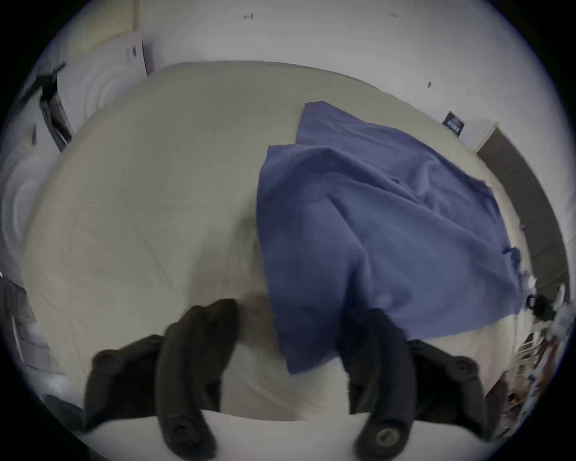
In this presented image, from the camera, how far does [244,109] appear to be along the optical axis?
217 mm

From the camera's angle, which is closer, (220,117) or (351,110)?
(220,117)

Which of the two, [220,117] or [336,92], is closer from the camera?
[220,117]

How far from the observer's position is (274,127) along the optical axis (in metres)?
0.196

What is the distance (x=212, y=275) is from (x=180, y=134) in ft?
0.643

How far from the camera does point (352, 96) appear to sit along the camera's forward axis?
34.8 centimetres

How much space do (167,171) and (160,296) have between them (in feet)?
0.415

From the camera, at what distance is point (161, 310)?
95 mm

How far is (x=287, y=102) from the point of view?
24.6cm

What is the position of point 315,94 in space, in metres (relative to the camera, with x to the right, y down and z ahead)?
(0.061, -0.301, 0.294)

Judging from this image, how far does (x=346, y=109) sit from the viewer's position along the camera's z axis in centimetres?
27.2

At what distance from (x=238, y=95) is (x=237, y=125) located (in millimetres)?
135

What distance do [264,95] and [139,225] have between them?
30.6 centimetres

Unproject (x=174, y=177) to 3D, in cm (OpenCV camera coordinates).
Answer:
(-11.5, -5.4, 14.2)

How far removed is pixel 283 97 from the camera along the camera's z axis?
0.854ft

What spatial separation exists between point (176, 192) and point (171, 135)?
11.6 centimetres

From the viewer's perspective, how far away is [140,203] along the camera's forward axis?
0.412 ft

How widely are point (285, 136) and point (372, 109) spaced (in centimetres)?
30.6

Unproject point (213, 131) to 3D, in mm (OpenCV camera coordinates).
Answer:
(-96, -127, 180)

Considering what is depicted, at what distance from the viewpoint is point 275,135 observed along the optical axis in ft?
0.613

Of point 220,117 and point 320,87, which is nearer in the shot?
point 220,117
